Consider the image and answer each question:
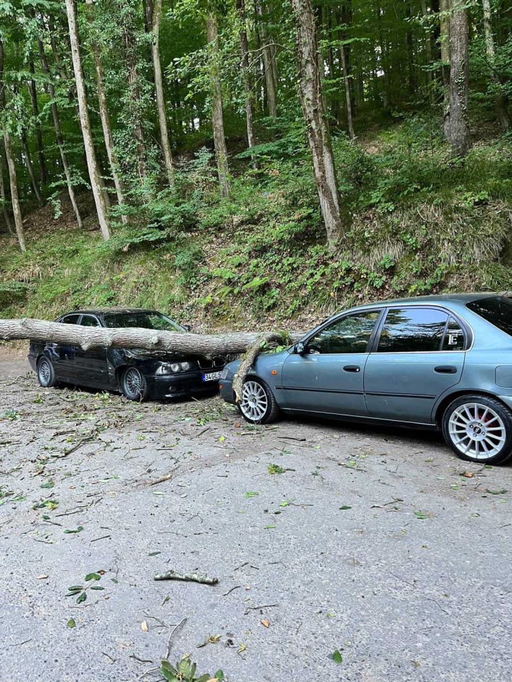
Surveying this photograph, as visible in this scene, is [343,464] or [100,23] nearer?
[343,464]

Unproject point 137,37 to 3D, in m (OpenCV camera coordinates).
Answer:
(-4.62, -11.81, 17.61)

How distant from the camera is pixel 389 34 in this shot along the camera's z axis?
2381 cm

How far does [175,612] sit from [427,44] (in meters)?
26.9

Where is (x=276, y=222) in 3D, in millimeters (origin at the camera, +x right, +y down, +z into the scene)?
(595, -3432, 13109)

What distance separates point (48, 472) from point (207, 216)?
38.5 ft

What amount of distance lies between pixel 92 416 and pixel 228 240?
8.47 m

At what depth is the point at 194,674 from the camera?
208 cm

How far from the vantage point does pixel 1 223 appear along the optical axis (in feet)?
87.9

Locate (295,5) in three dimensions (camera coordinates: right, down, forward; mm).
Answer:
(846, -7199, 9719)

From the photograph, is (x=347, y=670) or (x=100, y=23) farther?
(x=100, y=23)

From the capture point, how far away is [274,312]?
11344 millimetres

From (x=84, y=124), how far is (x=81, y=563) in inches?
726

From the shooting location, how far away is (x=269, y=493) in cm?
409

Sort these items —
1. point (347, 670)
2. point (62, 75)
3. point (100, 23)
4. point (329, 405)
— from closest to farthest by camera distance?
point (347, 670) → point (329, 405) → point (100, 23) → point (62, 75)

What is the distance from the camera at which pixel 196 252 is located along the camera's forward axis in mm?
14266

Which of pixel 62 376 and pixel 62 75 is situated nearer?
pixel 62 376

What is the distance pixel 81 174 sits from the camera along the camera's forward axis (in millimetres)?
27250

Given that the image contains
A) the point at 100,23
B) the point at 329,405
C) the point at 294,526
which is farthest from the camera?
the point at 100,23

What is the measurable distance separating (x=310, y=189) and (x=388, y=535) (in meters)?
10.8

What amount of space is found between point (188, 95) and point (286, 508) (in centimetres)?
1065

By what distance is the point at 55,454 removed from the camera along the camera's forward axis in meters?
5.60

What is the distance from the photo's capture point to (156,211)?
14.9 metres
